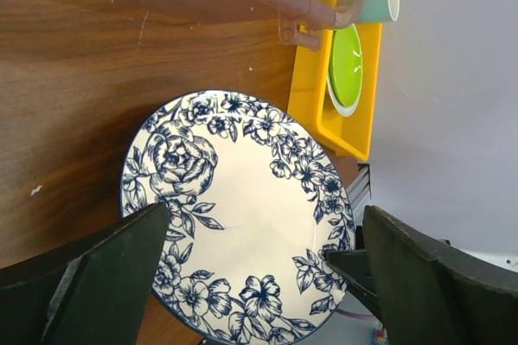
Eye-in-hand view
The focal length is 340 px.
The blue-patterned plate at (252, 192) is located 15.0 cm from the end effector's fingertips.
